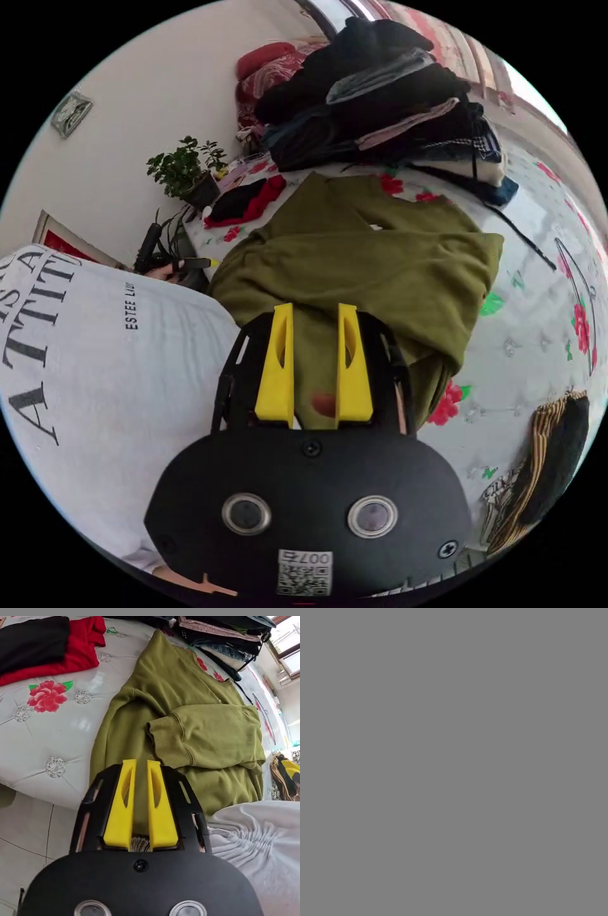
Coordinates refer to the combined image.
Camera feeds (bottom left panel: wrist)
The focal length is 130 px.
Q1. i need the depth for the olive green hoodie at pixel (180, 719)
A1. 27.4 cm

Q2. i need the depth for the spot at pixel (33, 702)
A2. 17.0 cm

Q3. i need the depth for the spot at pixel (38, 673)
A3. 16.8 cm

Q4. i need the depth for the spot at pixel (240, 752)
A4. 36.8 cm

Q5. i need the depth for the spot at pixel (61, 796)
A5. 18.5 cm

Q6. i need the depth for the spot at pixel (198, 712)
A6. 32.2 cm

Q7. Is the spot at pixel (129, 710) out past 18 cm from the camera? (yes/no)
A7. yes

